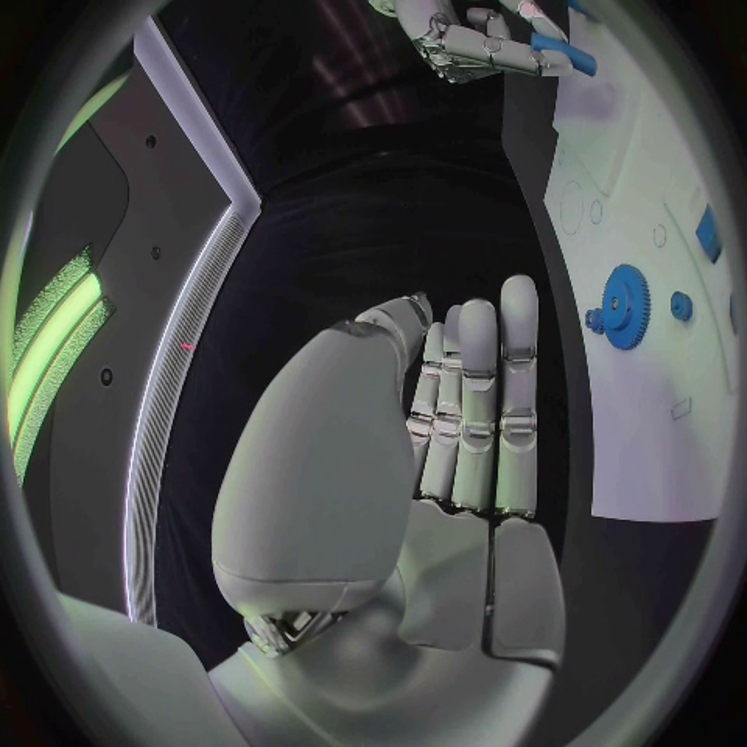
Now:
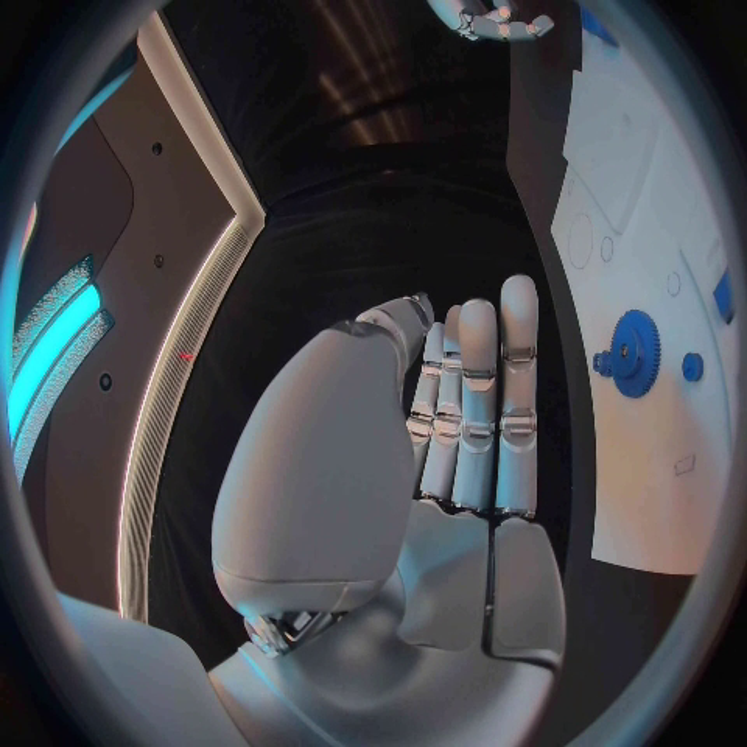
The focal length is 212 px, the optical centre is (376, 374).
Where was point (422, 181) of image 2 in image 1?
[418, 162]
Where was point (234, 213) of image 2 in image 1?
[229, 202]
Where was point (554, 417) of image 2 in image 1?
[552, 391]
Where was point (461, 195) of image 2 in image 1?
[457, 174]
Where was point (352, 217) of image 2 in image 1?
[348, 199]
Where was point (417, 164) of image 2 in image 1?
[413, 145]
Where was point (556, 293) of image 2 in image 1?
[550, 262]
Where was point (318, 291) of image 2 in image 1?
[316, 273]
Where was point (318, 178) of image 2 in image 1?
[313, 162]
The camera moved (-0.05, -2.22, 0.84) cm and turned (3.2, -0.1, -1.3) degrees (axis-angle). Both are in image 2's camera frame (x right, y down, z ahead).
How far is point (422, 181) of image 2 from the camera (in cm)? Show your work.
In image 1: (418, 162)
Lens distortion: too large to triangulate
Depth ≈ 93.9 cm
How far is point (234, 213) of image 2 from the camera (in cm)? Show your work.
In image 1: (229, 202)
Lens distortion: too large to triangulate
Depth ≈ 118.0 cm
